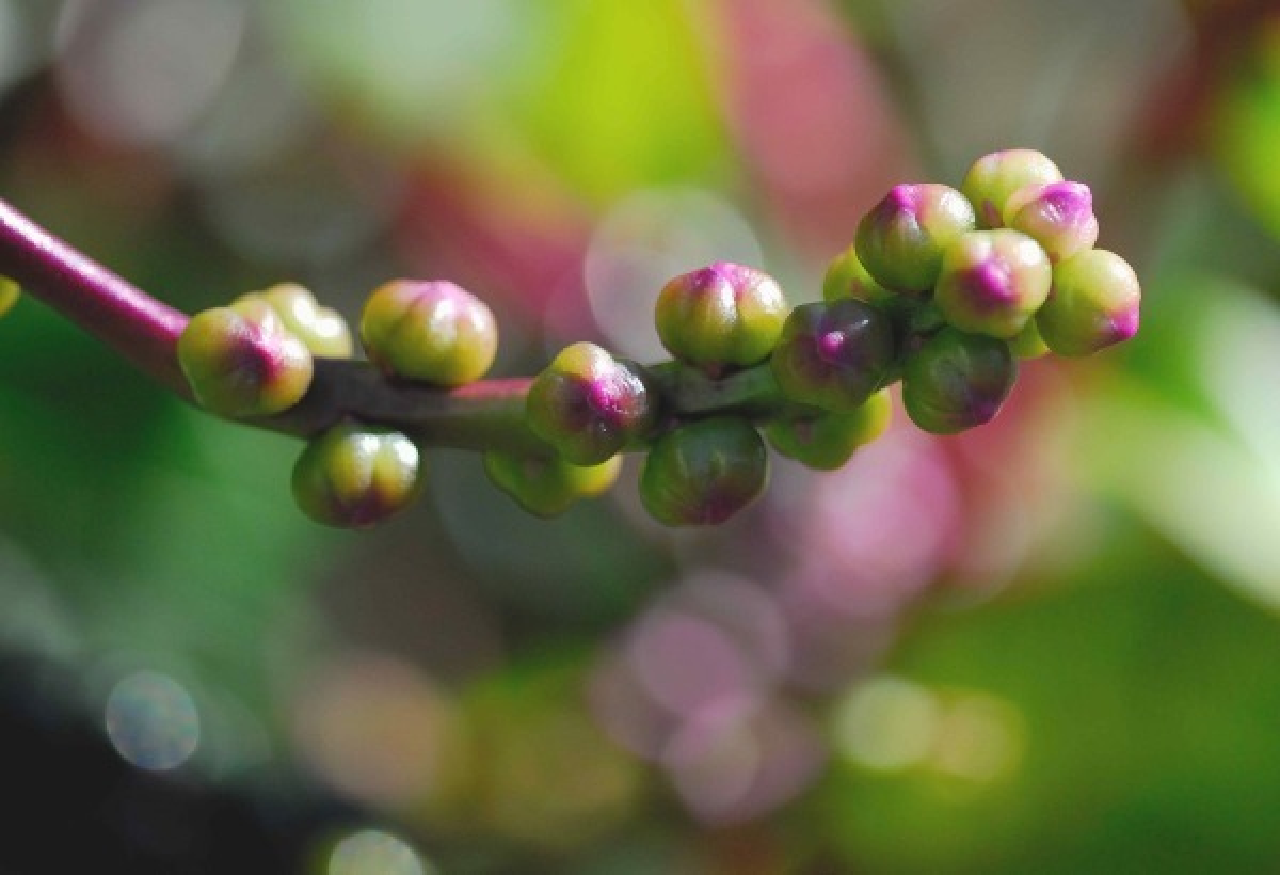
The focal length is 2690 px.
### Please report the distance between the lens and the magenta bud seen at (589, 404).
Around 96 millimeters.

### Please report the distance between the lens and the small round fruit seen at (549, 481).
Around 105 millimeters.

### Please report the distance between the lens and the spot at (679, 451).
Around 99 millimeters.

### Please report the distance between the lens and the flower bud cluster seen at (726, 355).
Around 99 millimeters.

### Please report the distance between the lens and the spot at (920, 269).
Around 96 millimeters.

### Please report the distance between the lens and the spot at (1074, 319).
Around 96 millimeters.

